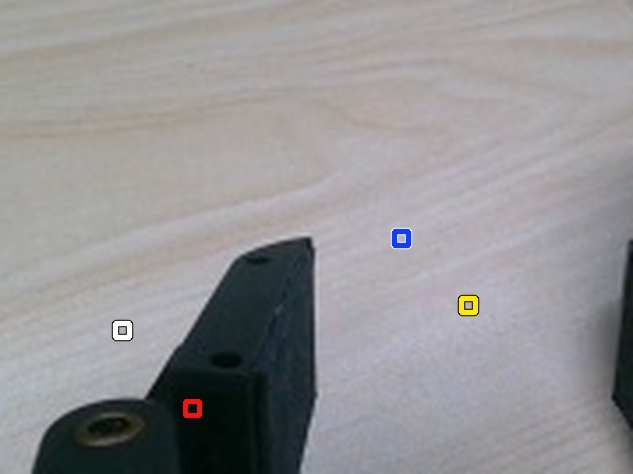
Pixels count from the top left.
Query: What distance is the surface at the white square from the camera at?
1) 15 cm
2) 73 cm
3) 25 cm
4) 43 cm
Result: 1
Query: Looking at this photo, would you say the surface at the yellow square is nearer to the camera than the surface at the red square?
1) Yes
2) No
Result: 2
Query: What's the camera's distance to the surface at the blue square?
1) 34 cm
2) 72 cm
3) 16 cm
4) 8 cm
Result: 3
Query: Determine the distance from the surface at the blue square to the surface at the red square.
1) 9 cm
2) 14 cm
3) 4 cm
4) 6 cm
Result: 1
